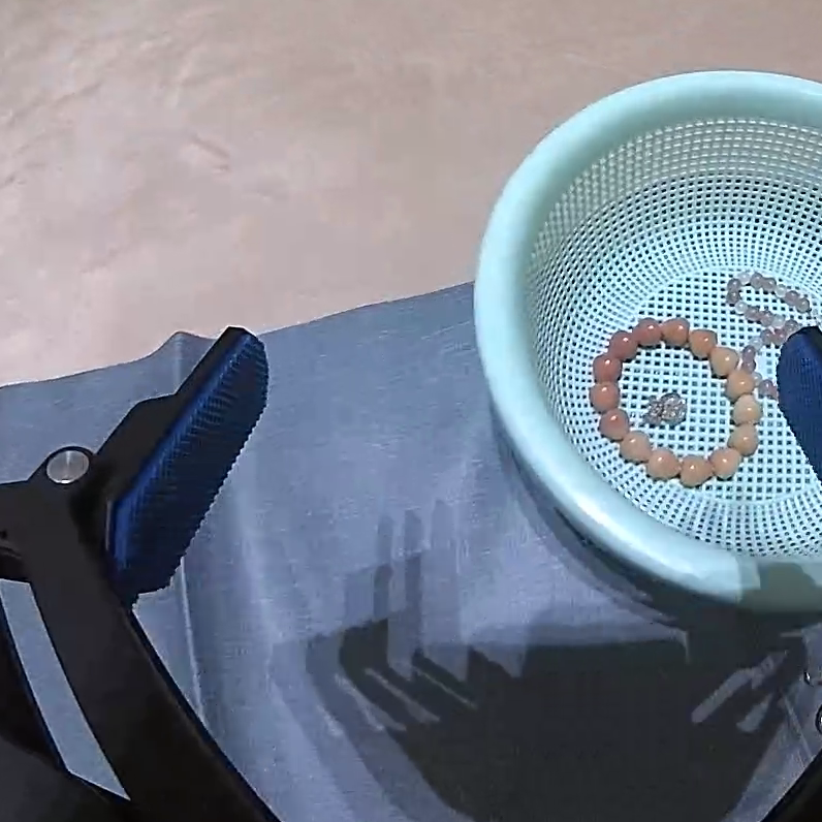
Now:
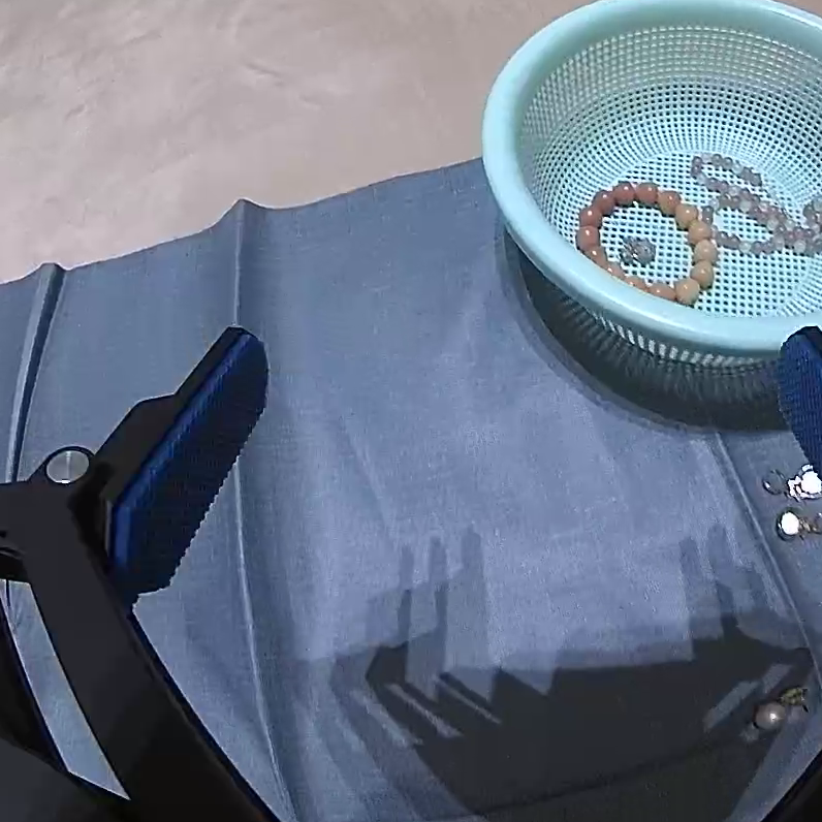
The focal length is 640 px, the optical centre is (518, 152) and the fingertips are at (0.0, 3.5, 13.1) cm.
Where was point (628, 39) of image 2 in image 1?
[652, 137]
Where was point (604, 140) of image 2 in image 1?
[622, 259]
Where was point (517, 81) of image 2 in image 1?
[520, 209]
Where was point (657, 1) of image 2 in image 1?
[683, 91]
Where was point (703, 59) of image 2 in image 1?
[736, 156]
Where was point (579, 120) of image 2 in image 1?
[593, 238]
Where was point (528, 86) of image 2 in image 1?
[533, 218]
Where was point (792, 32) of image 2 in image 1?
out of view
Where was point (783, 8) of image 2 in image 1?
out of view
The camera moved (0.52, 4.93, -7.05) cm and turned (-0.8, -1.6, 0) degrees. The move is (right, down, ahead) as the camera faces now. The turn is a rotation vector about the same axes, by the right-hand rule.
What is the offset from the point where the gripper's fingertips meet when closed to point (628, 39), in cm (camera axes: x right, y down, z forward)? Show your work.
Match in image 1: (652, 137)
Lens distortion: small
With the camera's turn undone = (652, 137) rotated by (0.8, 1.6, 0) degrees = (671, 128)
Shift in y = 128 − 39 = 89 px
Pixels from centre = 128 − 152 = -24 px
Depth = (focal length × move down − pixels from centre × move ahead) ÷ shift = (640 × 4.93 − (-24) × (-7.05)) ÷ 89 = (3155.2 − 169.2) ÷ 89 = 2986 ÷ 89 = 33.6 cm
Right of the camera ≈ 5.9 cm
Down from the camera ≈ -6.1 cm
From the fingertips = (right, down, depth) − fingertips = (5.9, -6.1, 33.6) − (0.0, 3.5, 13.1) = (5.9, -9.6, 20.5) cm
Is that point where the fingertips would close? no
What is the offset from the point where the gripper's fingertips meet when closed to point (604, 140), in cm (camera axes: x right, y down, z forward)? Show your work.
Match in image 1: (622, 259)
Lens distortion: small
With the camera's turn undone = (622, 259) rotated by (0.8, 1.6, 0) degrees = (640, 250)
Shift in y = 250 − 140 = 110 px
Pixels from centre = 250 − 152 = 98 px
Depth = (focal length × move down − pixels from centre × move ahead) ÷ shift = (640 × 4.93 − 98 × (-7.05)) ÷ 110 = (3155.2 − (-690.9)) ÷ 110 = 3846.1 ÷ 110 = 35.0 cm
Right of the camera = (x − centre x) × depth ÷ focal length = (604 − 518) × 35.0 ÷ 640 = 4.7 cm
Down from the camera = (y − centre y) × depth ÷ focal length = (140 − 152) × 35.0 ÷ 640 = -0.7 cm
From the fingertips = (right, down, depth) − fingertips = (4.7, -0.7, 35.0) − (0.0, 3.5, 13.1) = (4.7, -4.2, 21.9) cm
Is that point where the fingertips would close? no
